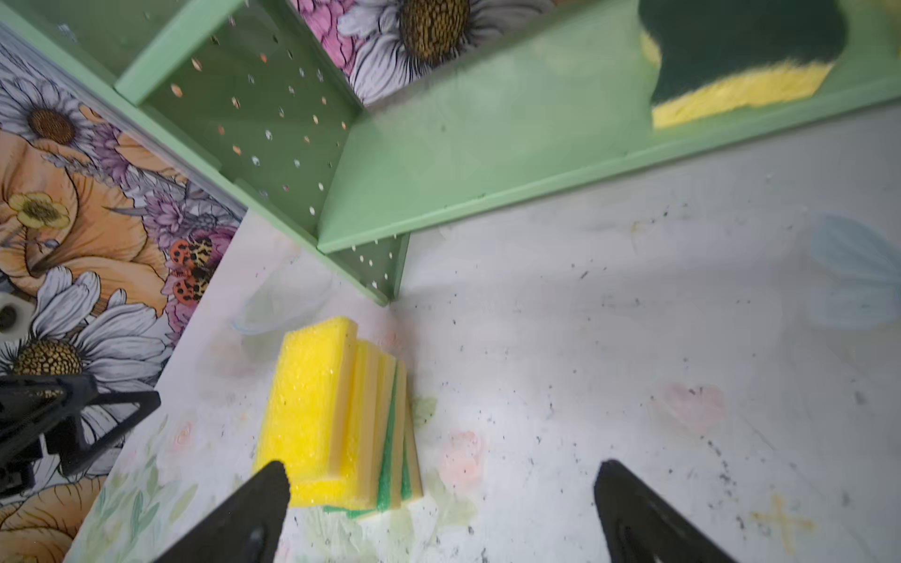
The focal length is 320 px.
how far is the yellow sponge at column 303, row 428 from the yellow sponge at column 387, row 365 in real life Just about 8.5 cm.
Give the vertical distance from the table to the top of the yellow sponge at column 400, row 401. Its top is 3.3 cm up.
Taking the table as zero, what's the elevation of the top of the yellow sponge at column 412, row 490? It reaches 2.1 cm.
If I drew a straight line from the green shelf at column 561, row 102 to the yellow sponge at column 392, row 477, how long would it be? Approximately 29.5 cm.
